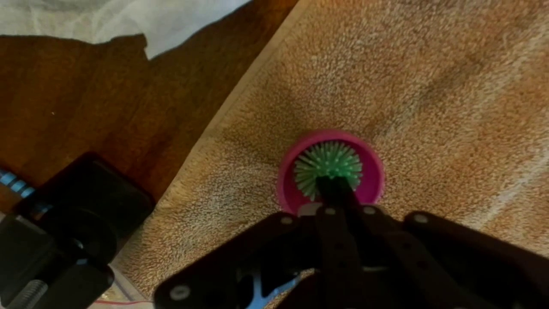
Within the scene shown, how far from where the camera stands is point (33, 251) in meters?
0.141

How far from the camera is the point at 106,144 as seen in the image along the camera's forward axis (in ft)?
0.642

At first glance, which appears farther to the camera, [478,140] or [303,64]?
[478,140]

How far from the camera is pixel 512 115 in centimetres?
19.5

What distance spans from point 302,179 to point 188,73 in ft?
0.291

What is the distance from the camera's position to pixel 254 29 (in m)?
0.173

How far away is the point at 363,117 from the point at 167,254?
16.5cm

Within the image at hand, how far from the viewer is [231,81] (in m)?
0.183

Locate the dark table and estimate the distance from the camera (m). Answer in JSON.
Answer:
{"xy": [107, 99], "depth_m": 0.185}

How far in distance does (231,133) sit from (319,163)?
5.9 centimetres

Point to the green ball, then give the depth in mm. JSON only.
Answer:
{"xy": [322, 161], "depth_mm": 166}

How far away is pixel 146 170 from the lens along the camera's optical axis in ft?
0.668

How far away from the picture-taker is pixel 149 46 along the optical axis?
11.7 cm

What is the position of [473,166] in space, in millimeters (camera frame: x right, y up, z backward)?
(130, -7, -208)

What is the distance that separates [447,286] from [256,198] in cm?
14.5

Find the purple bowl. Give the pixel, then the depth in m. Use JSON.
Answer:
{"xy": [372, 180], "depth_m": 0.167}

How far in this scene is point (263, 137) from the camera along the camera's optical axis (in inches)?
7.63

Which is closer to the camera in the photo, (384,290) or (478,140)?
(384,290)

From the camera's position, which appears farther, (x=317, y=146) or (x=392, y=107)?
(x=392, y=107)

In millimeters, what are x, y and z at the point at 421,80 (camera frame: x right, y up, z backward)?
(84, 44, -183)
